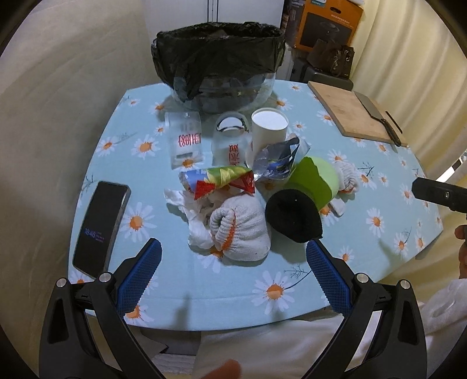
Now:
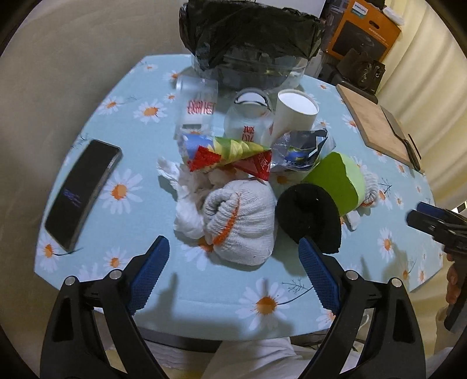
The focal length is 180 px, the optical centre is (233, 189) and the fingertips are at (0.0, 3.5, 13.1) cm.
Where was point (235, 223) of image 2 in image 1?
[235, 231]
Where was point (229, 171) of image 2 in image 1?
[223, 190]
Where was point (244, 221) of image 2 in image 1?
[241, 228]
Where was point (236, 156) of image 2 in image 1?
[226, 181]
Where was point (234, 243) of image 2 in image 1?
[238, 246]
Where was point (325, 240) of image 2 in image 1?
[309, 230]
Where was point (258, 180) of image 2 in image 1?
[247, 194]
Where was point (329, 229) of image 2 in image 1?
[311, 222]
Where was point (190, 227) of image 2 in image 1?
[202, 240]
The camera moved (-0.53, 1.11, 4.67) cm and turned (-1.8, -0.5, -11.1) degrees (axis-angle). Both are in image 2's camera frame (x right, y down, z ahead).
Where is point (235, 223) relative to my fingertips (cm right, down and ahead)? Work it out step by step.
In image 1: (235, 231)
Lens distortion: small
Without the rotation = (235, 231) rotated by (1.8, 0.5, 11.1) degrees = (229, 225)
Parallax in x = 229 - 235 = -6 px, too small to triangulate
Estimated depth ≈ 14.7 cm
Right of the camera = (x - centre x) · depth / focal length = (235 - 233) · 14.7 / 180 = 0.2 cm
Down from the camera = (y - centre y) · depth / focal length = (223 - 189) · 14.7 / 180 = 2.8 cm
Offset = (right, down, depth) - fingertips = (0.2, 2.8, 14.7) - (0.0, 3.5, 13.1) = (0.2, -0.7, 1.6) cm
Would closing now pinch that exact spot? no
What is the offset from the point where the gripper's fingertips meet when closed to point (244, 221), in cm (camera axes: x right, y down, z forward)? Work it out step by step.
In image 1: (241, 228)
Lens distortion: small
Without the rotation = (241, 228) rotated by (1.8, 0.5, 11.1) degrees = (235, 223)
Parallax in x = 235 - 244 = -9 px, too small to triangulate
Estimated depth ≈ 14.8 cm
Right of the camera = (x - centre x) · depth / focal length = (244 - 233) · 14.8 / 180 = 0.9 cm
Down from the camera = (y - centre y) · depth / focal length = (221 - 189) · 14.8 / 180 = 2.6 cm
Offset = (right, down, depth) - fingertips = (0.9, 2.6, 14.8) - (0.0, 3.5, 13.1) = (0.9, -0.9, 1.7) cm
Would closing now pinch that exact spot? no
